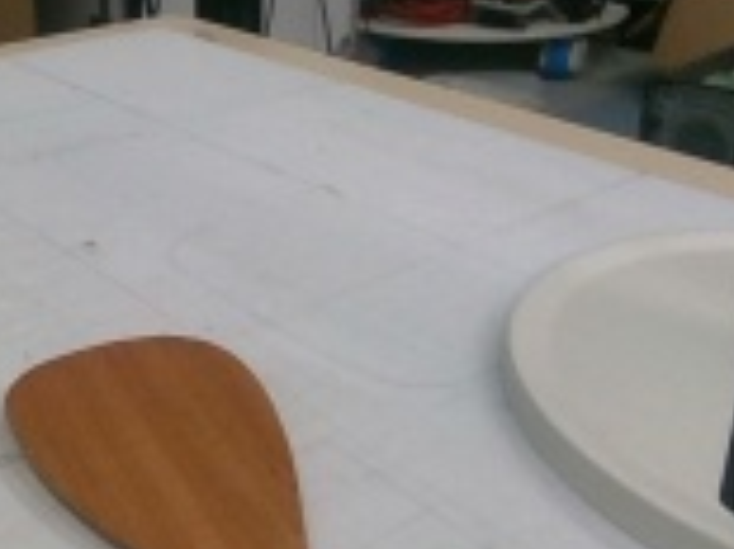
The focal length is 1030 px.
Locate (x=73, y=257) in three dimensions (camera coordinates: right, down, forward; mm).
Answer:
(-116, -7, 397)

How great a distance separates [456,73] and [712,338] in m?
2.72

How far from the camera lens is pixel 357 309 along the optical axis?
1.210 feet

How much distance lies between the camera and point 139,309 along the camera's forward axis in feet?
1.18

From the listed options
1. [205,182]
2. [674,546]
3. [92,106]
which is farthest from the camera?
[92,106]

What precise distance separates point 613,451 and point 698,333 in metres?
0.07

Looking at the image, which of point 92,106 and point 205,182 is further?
point 92,106

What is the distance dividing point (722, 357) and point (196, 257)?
0.607 feet

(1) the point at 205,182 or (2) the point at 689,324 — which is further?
(1) the point at 205,182

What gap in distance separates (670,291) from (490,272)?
64 mm

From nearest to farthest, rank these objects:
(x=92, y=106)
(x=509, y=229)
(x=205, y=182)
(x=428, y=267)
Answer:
1. (x=428, y=267)
2. (x=509, y=229)
3. (x=205, y=182)
4. (x=92, y=106)

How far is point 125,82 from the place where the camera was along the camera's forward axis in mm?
625

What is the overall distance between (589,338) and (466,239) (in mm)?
104

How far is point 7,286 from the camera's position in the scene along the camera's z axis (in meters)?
0.37

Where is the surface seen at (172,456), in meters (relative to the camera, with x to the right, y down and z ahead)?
(-0.052, 0.049, 0.272)

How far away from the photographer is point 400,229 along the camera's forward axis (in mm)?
437

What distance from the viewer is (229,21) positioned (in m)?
1.59

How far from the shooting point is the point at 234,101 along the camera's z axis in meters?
0.59

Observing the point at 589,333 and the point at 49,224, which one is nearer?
the point at 589,333

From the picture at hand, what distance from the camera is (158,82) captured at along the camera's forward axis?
62.6cm

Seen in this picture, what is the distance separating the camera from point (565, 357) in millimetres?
325

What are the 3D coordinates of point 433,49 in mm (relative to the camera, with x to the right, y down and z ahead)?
(175, -653, 3105)

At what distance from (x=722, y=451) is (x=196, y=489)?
0.13m
